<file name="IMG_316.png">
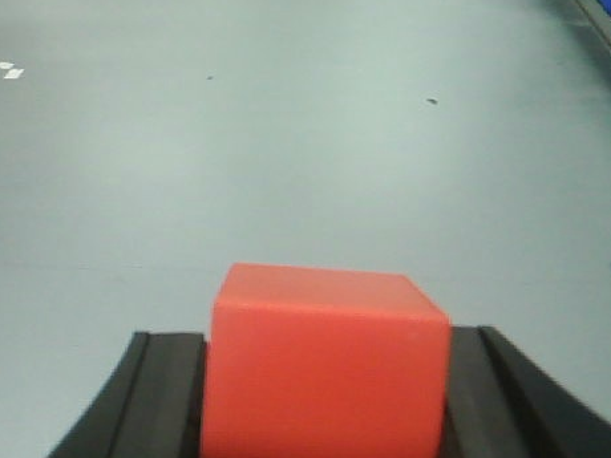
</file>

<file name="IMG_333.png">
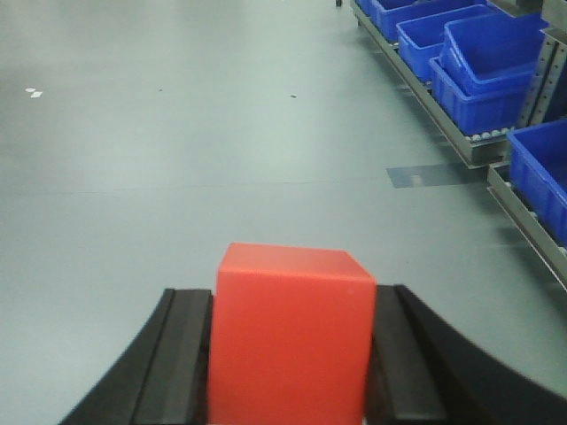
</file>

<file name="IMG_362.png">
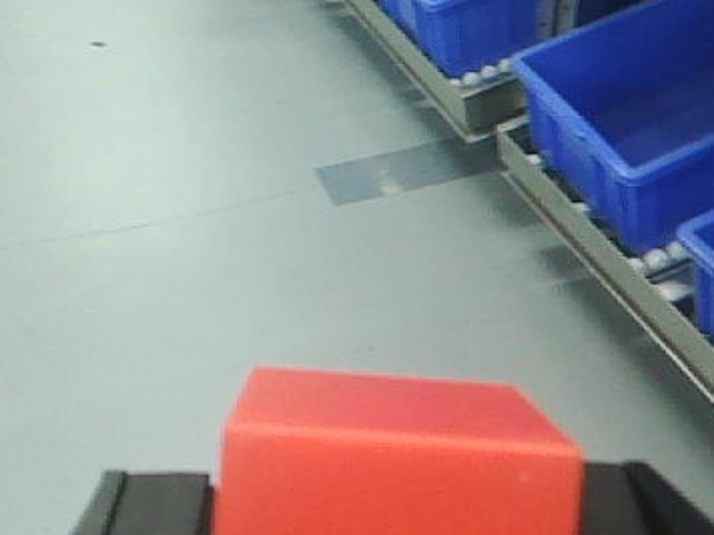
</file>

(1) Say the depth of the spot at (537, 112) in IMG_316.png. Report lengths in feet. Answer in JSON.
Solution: {"answer_ft": 6.1}
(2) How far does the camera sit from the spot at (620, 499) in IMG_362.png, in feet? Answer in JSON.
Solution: {"answer_ft": 0.3}
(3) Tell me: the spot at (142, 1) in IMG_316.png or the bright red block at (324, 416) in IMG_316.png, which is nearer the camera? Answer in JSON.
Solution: {"answer": "bright red block at (324, 416) in IMG_316.png"}
